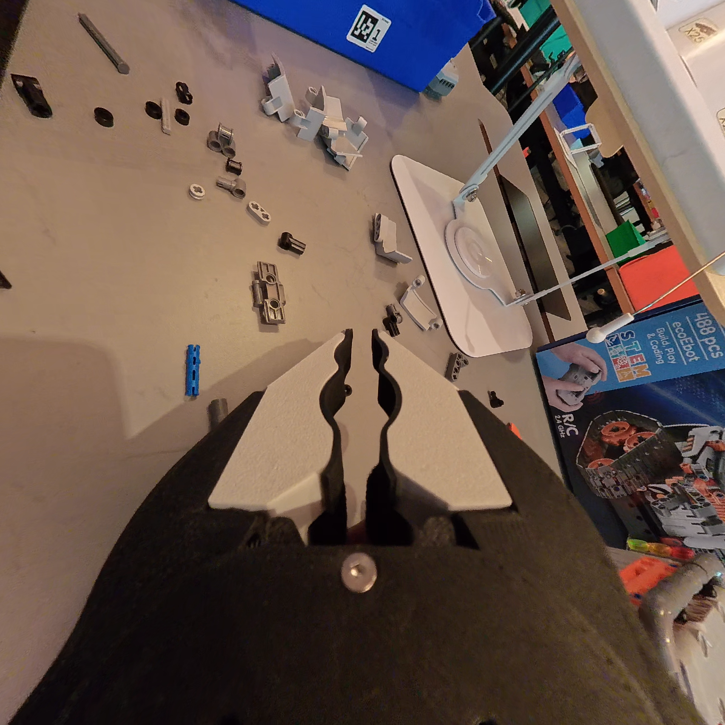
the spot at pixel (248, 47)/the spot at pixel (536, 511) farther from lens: The spot at pixel (248, 47).
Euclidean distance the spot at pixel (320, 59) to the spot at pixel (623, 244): 1.773 m.
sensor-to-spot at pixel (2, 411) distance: 0.105 m.
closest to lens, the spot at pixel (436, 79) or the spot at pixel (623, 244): The spot at pixel (436, 79).
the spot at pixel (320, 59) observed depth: 0.294 m.
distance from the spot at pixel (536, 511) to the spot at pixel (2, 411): 0.166 m.
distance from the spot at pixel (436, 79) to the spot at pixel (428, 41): 0.079 m.
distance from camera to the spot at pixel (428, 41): 0.337 m.
